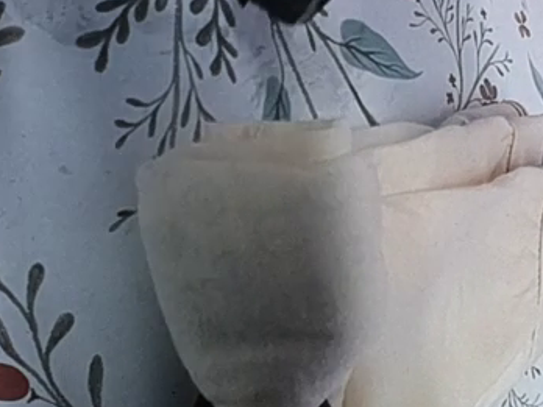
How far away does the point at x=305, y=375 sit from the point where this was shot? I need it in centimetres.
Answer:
7.6cm.
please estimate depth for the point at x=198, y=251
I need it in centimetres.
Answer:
7.6cm.
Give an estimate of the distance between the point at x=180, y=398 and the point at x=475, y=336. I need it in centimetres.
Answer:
7.4cm.
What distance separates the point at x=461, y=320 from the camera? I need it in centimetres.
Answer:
12.3cm.
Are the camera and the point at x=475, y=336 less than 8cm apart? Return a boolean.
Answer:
False
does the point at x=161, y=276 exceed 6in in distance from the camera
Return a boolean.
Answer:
False
